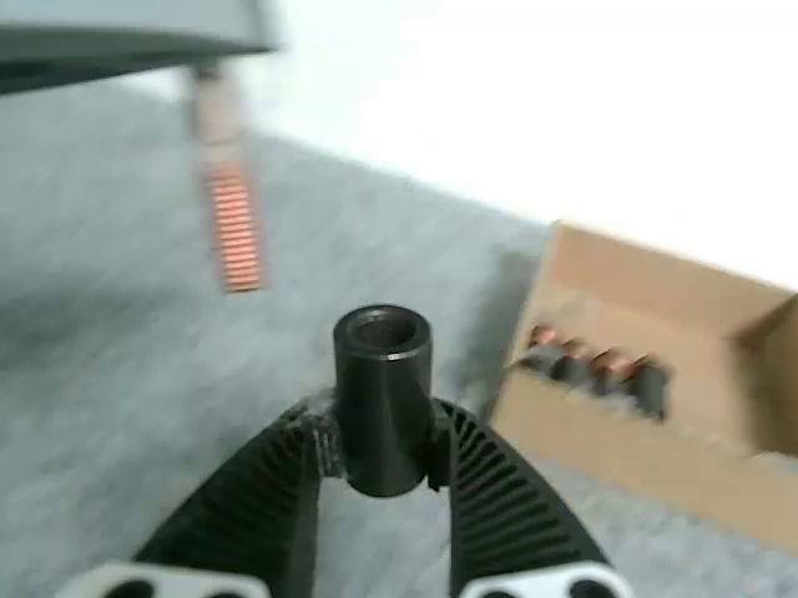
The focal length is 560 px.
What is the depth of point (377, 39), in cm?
45.3
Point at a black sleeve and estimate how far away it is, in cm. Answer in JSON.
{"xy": [383, 388], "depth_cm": 10.4}
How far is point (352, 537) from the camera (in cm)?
20.6
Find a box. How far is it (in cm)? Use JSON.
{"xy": [624, 442], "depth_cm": 23.5}
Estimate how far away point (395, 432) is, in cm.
10.9
